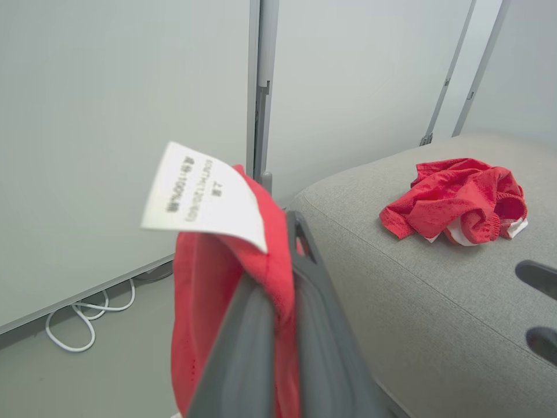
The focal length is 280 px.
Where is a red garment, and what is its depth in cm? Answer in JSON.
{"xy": [462, 201], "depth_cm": 38.0}
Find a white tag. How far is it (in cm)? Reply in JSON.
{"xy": [202, 201], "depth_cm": 6.6}
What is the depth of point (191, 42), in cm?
54.5
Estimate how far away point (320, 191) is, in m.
0.575
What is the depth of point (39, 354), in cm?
56.1
